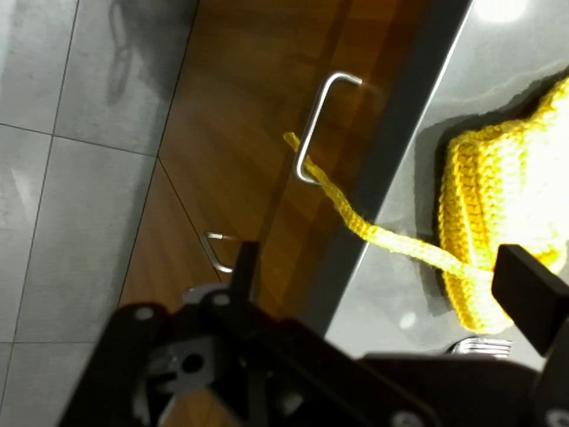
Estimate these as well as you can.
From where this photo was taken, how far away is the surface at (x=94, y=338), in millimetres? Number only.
1469
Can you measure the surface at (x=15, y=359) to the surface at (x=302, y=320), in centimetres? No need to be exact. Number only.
136
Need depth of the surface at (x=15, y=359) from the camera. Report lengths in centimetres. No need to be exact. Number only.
138
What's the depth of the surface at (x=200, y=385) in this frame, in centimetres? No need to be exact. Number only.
12
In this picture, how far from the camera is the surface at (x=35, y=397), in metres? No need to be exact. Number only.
1.46
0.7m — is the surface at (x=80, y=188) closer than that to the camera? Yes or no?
no
